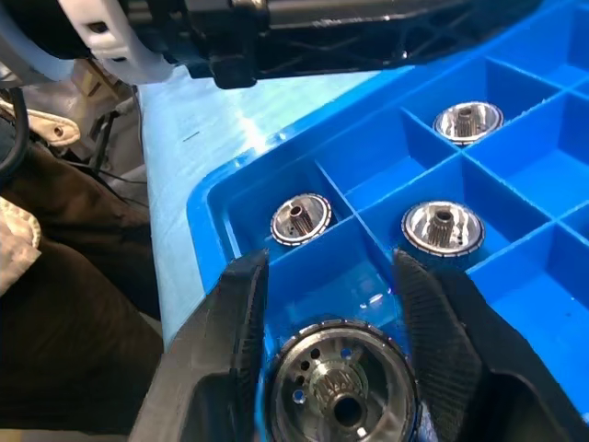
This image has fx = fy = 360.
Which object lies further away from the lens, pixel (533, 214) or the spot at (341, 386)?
Pixel (533, 214) is the farther one.
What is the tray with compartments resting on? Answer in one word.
Table
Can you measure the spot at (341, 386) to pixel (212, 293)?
approx 0.047 meters
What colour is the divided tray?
Blue
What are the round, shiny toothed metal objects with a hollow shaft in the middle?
Metal gears
